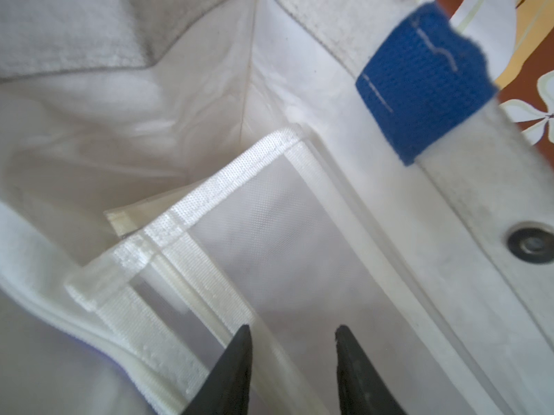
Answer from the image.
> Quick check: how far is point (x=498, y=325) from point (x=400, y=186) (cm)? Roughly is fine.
Around 7 cm, point to point.
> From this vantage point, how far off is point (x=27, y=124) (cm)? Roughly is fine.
I'd say 8 cm.
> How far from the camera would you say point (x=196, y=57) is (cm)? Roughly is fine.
The camera is 9 cm from point (x=196, y=57).
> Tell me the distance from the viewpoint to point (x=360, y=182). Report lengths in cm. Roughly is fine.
Somewhere near 12 cm.
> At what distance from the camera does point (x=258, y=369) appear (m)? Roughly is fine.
0.10 m from the camera.
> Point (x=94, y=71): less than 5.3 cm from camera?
no
